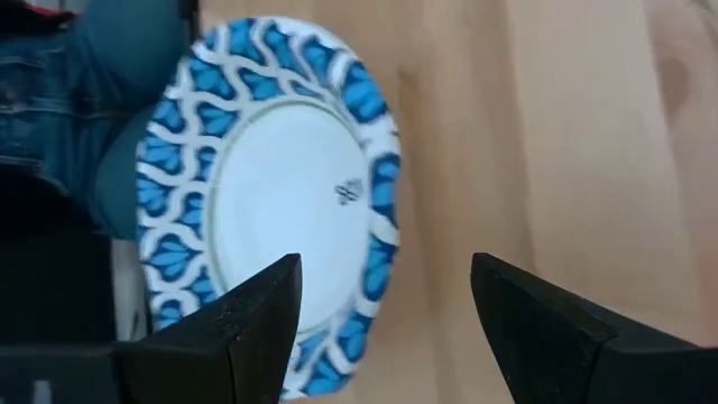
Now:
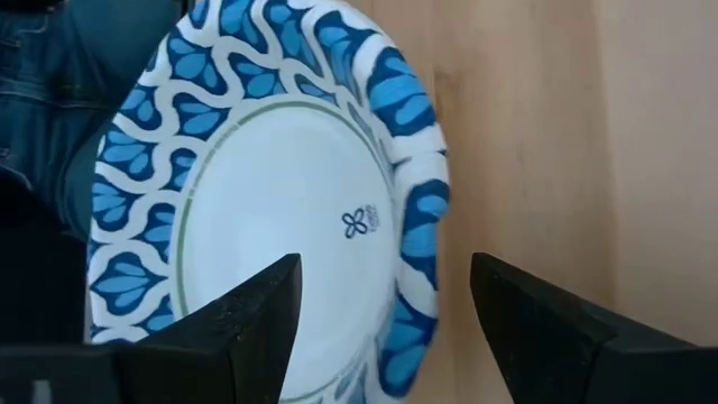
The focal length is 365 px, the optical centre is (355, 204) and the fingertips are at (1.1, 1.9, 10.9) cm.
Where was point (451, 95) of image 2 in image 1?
[411, 89]
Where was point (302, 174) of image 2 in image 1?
[303, 160]
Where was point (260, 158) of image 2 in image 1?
[270, 150]
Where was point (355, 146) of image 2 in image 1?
[340, 132]
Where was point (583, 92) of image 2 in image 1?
[504, 83]
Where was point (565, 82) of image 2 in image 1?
[491, 75]
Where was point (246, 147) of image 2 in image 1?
[258, 141]
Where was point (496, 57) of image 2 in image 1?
[442, 57]
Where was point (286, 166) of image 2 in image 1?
[291, 155]
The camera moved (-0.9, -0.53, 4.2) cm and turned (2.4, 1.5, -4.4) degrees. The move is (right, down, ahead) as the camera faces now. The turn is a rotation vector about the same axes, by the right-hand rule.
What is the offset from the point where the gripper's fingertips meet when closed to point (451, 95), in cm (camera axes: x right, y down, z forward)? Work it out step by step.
Match in image 1: (411, 89)
Lens distortion: small
With the camera's turn undone = (411, 89) rotated by (-2.4, -1.5, 4.4) degrees = (409, 110)
Disparity in x = 409 - 451 = -42 px
Pixels from centre = 409 - 355 = 54 px
Depth = (focal length × move right - pixels from centre × move ahead) / disparity = (365 × (-0.9) - 54 × 4.2) / (-42) = (-328.5 - 226.8) / (-42) = -555.3 / (-42) = 13.2 cm
Right of the camera = (x - centre x) × depth / focal length = (451 - 355) × 13.2 / 365 = 3.5 cm
Down from the camera = (y - centre y) × depth / focal length = (95 - 204) × 13.2 / 365 = -3.9 cm
Offset = (right, down, depth) - fingertips = (3.5, -3.9, 13.2) - (1.1, 1.9, 10.9) = (2.4, -5.8, 2.3) cm
Between the fingers? no
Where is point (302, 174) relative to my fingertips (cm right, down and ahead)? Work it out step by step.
Match in image 1: (303, 160)
Lens distortion: small
With the camera's turn undone = (303, 160) rotated by (-2.4, -1.5, 4.4) degrees = (296, 171)
Disparity in x = 296 - 302 = -6 px, too small to triangulate
Depth ≈ 14.9 cm
Right of the camera = (x - centre x) × depth / focal length = (302 - 355) × 14.9 / 365 = -2.2 cm
Down from the camera = (y - centre y) × depth / focal length = (174 - 204) × 14.9 / 365 = -1.2 cm
Offset = (right, down, depth) - fingertips = (-2.2, -1.2, 14.9) - (1.1, 1.9, 10.9) = (-3.3, -3.1, 4.0) cm
Between the fingers? no
